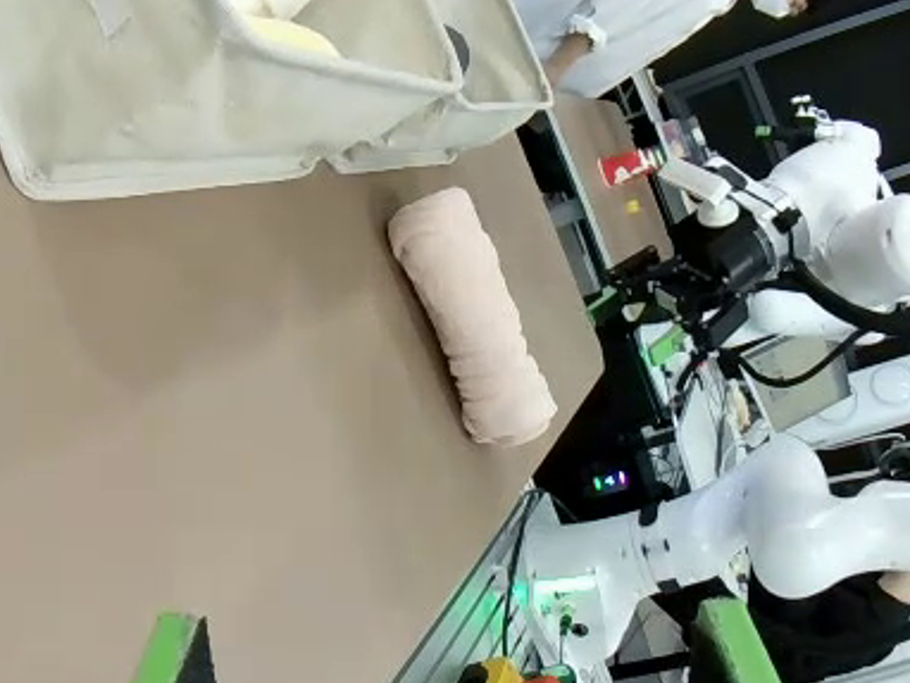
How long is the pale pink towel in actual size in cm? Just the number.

20.7

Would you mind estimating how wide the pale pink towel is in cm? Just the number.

6.5

